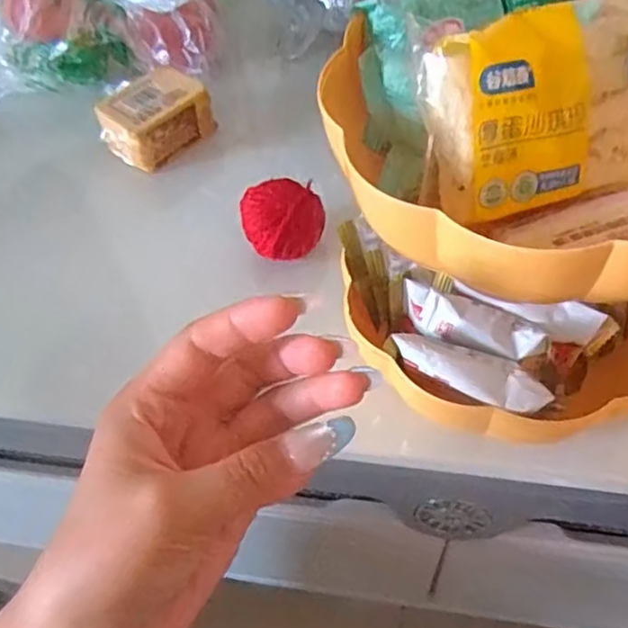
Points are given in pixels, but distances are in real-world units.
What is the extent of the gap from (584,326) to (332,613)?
58.2 centimetres

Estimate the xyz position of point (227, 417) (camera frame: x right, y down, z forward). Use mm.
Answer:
(-32, 38, 234)

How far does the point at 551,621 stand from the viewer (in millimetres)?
586

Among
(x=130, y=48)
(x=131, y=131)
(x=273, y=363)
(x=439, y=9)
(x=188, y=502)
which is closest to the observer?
(x=188, y=502)

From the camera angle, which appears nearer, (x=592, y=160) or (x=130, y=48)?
(x=592, y=160)

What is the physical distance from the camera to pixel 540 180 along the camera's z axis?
24.8cm

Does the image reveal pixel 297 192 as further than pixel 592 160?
Yes

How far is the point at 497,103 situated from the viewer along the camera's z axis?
0.230m

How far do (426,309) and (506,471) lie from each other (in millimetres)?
118

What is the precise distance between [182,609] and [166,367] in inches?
3.22

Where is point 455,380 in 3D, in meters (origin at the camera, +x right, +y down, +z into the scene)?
(0.066, 0.031, 0.297)

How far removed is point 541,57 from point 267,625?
694 mm

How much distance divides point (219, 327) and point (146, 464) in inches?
1.97

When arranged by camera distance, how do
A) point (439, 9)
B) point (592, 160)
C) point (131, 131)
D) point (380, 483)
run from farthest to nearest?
point (131, 131) → point (380, 483) → point (439, 9) → point (592, 160)

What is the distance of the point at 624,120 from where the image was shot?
24.9 centimetres

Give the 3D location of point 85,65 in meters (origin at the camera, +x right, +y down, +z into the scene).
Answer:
(-0.181, -0.196, 0.529)

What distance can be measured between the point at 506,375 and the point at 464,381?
0.020 metres

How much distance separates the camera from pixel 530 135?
0.238 metres

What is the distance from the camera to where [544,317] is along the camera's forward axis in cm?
31.4

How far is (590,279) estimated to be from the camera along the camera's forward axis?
214mm

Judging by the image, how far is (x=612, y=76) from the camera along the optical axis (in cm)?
24.2

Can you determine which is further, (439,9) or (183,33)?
(183,33)

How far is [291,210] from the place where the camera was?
40.5 cm
